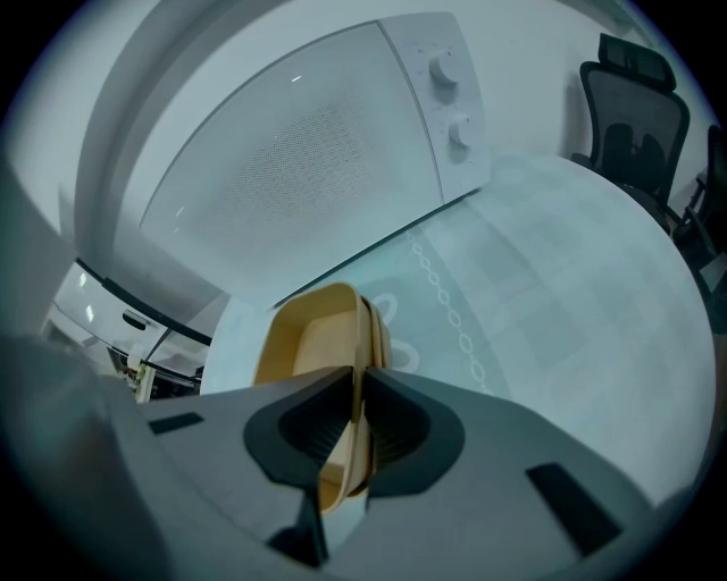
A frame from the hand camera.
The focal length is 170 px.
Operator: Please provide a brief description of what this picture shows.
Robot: A gripper holds the edge of a tan container on a table with a pale checked covering, in front of a white microwave, with dark office chairs in the background.
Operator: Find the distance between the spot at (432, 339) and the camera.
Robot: 16.0 cm
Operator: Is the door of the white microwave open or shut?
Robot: It is shut.
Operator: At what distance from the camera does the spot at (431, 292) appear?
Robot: 18.7 cm
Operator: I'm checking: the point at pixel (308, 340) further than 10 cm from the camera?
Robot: Yep
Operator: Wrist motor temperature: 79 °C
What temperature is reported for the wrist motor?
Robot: 79 °C
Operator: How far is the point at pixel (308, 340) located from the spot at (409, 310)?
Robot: 11.4 cm
